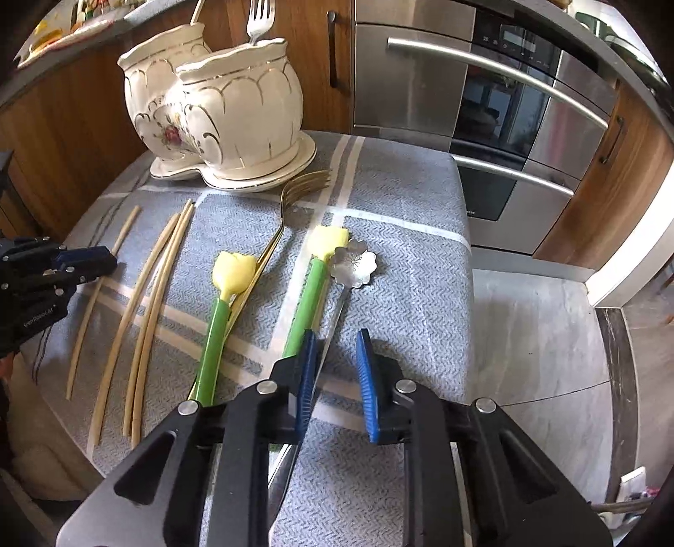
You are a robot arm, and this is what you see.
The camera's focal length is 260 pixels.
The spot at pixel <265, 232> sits 17.5 centimetres from the camera.
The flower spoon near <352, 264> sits 15.0 centimetres from the camera.
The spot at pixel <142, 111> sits 13.4 centimetres from the camera.
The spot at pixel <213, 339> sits 11.9 centimetres from the camera.
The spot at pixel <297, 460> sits 9.6 centimetres from the camera.
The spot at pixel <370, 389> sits 8.1 centimetres from the camera.
